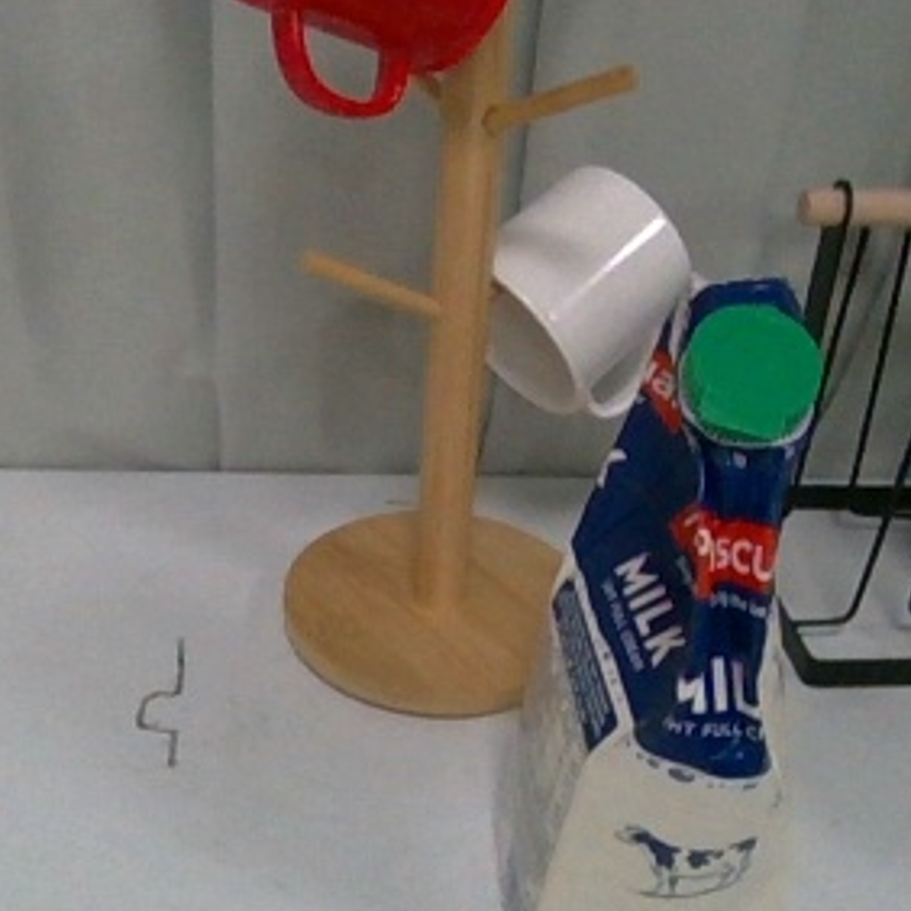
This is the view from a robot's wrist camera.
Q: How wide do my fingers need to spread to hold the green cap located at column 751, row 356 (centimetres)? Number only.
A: 3.0
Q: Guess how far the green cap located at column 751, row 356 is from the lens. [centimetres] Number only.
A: 29.0
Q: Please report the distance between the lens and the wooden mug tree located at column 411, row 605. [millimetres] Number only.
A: 518
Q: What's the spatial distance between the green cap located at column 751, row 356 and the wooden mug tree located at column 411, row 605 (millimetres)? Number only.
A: 249
